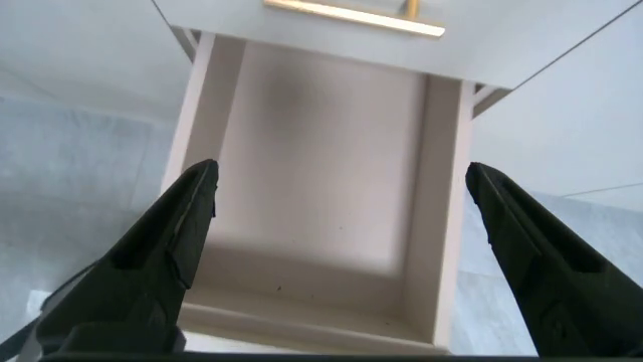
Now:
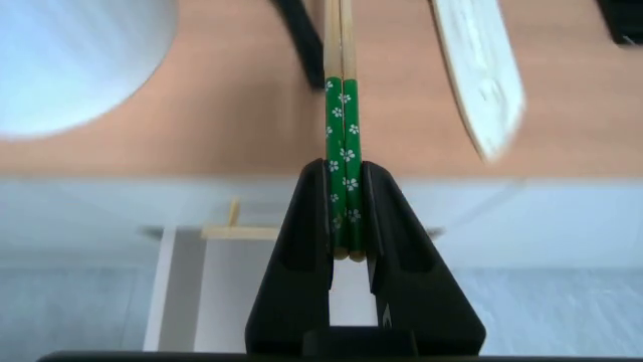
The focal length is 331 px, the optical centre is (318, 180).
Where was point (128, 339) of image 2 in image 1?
[137, 197]
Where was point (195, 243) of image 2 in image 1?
[227, 76]
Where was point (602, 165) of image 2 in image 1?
out of view
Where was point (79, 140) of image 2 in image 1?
out of view
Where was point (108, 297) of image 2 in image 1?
[120, 152]
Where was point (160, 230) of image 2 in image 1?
[197, 37]
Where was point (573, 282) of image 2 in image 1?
[584, 218]
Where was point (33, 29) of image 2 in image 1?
out of view
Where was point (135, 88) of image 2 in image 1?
out of view
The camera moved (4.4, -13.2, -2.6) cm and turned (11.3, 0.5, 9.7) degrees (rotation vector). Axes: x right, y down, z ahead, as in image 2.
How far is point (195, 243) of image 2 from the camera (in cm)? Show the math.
In image 1: (227, 76)
Lens distortion: small
Corrected for the turn = (227, 76) rotated by (-11.3, -0.5, -9.7) degrees = (217, 160)
Parallax in y = 160 − 243 = -83 px
Pixels from centre = 160 − 180 = -20 px
Depth = (focal length × move down − pixels from centre × move ahead) / parallax = (331 × (-13.2) − (-20) × (-2.6)) / (-83) = (-4369.2 − 52) / (-83) = -4421.2 / (-83) = 53.3 cm
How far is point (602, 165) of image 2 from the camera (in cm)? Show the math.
In image 1: out of view, so can't triangulate
Depth ≈ 24.7 cm
